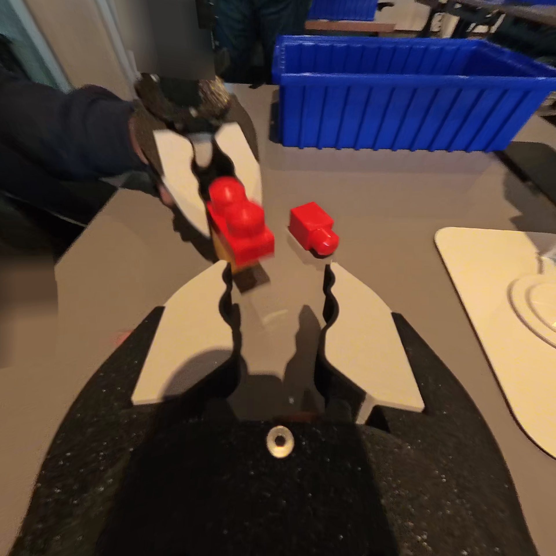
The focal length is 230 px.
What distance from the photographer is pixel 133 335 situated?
0.078 metres

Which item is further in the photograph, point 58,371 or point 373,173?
point 373,173

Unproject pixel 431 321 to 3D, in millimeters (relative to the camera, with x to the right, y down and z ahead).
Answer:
(139, 39, 210)

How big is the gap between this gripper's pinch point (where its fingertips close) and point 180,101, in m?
0.168

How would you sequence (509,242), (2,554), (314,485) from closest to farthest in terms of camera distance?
(314,485), (2,554), (509,242)

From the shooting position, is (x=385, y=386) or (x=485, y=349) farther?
(x=485, y=349)

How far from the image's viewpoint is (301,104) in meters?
0.348

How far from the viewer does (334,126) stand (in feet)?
1.228

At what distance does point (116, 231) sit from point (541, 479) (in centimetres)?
41.7

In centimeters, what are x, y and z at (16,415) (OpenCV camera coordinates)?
(-18.1, 9.5, 16.1)

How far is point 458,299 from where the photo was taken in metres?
0.224

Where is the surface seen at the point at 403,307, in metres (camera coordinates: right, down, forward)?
(0.118, 0.027, 0.218)

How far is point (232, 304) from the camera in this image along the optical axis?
217mm

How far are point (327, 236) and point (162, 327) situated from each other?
187 mm

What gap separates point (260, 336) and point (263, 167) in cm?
27.3

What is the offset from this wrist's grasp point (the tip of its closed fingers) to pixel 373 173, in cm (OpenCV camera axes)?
(14.6, -15.2, 21.2)

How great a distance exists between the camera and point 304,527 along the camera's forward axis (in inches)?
1.55

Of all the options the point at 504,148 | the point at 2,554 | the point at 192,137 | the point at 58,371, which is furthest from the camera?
the point at 504,148

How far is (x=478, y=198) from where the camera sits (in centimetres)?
32.2

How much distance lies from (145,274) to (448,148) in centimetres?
50.2

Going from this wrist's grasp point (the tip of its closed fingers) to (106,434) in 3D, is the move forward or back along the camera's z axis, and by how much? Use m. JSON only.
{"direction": "back", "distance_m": 0.091}

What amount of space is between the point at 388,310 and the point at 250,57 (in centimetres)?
148.1

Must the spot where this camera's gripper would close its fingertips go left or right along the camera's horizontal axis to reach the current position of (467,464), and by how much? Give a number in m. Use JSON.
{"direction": "right", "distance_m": 0.041}

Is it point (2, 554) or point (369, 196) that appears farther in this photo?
point (369, 196)

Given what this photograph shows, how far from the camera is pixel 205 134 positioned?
217mm

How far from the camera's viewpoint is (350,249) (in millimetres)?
261

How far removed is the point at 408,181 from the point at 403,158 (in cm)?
7.1
